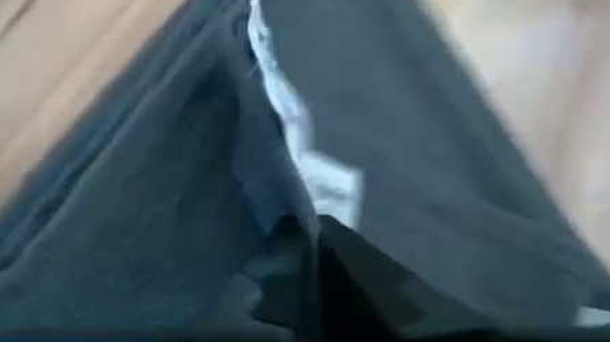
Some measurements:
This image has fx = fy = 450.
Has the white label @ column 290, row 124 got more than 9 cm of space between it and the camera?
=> Yes
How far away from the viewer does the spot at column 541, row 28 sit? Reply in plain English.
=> From the lens, the spot at column 541, row 28 is about 28.3 cm away.
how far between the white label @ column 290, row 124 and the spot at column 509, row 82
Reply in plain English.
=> The actual distance between the white label @ column 290, row 124 and the spot at column 509, row 82 is close to 15.9 cm.
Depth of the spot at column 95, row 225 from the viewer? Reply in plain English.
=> The z-distance from the camera to the spot at column 95, row 225 is 11.4 cm.
